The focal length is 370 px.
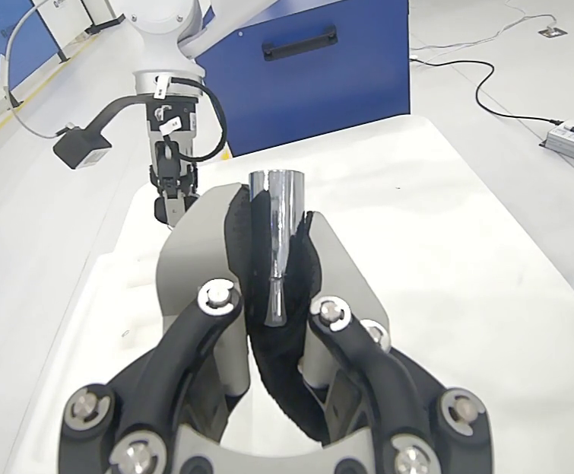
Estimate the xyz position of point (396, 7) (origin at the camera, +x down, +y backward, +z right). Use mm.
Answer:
(-412, -631, 197)

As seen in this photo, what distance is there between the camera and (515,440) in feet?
1.00

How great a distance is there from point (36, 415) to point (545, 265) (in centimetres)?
57.9

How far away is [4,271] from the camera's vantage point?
65.73 inches

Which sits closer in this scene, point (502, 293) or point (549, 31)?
point (502, 293)

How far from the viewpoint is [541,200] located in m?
1.26

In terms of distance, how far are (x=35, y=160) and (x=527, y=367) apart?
307.0 centimetres

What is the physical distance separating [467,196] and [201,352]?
52.0 cm

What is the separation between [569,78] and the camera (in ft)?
5.71

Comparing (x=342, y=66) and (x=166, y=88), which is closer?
(x=166, y=88)

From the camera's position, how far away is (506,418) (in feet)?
1.04

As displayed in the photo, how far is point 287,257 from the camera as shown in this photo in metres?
0.12

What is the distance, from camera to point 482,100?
5.829ft

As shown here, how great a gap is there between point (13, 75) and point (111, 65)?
110.5cm

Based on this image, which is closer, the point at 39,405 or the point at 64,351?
the point at 39,405

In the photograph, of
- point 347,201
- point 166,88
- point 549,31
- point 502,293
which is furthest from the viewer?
point 549,31

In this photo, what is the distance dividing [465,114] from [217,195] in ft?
6.33

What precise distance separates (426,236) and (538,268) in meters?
0.13

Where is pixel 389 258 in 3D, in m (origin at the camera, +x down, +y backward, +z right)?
(0.027, -0.472, 0.131)

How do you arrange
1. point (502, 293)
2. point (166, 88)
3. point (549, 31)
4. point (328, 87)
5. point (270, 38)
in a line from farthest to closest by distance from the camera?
1. point (549, 31)
2. point (328, 87)
3. point (270, 38)
4. point (502, 293)
5. point (166, 88)

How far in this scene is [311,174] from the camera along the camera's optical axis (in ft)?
2.10

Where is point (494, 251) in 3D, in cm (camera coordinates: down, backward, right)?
(1.7, -44.1, 25.0)

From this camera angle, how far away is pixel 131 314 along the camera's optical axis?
1.523ft
